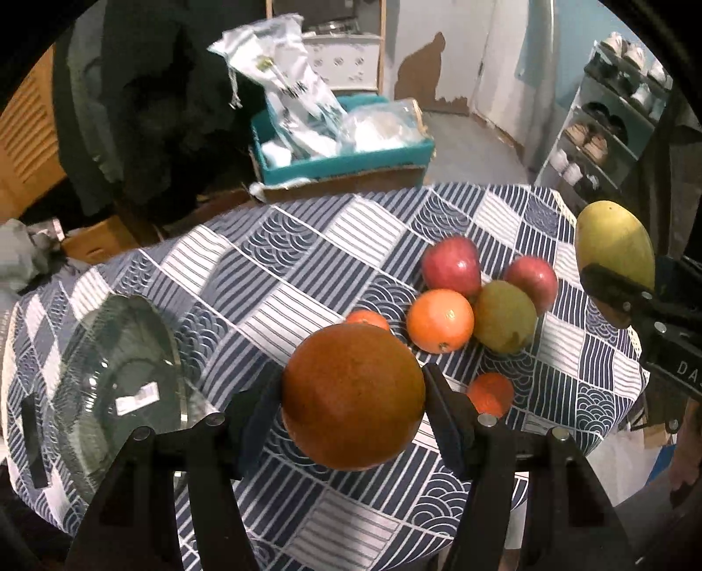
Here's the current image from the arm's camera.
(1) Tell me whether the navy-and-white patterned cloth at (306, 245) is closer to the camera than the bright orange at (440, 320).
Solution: No.
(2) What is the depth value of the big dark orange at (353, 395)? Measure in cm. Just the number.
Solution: 9.0
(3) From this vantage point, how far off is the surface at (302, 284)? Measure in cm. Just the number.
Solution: 28.3
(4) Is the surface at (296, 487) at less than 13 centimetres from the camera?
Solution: No.
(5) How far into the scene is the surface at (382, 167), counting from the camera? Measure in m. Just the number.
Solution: 0.482
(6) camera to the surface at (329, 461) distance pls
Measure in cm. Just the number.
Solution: 9.2
